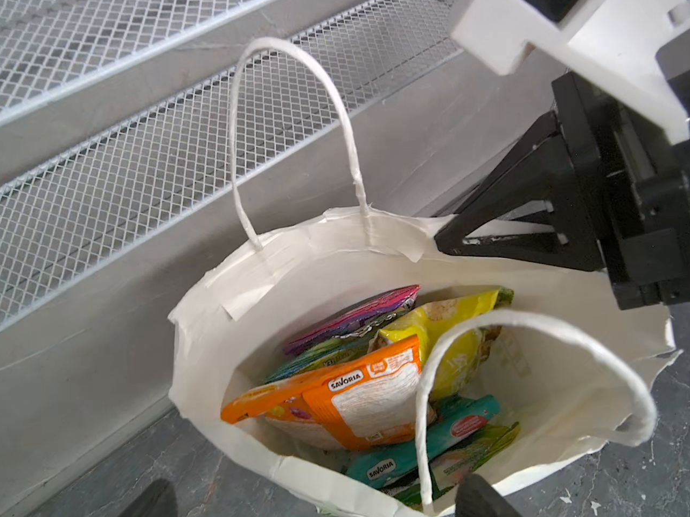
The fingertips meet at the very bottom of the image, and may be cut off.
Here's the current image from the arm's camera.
### I need to center on the orange packet at (337, 401). Shift left or right? Reply in plain English.
right

### How much distance separates the camera from the orange packet at (337, 401)? Roughly is fine. Reply in plain English.
22cm from the camera.

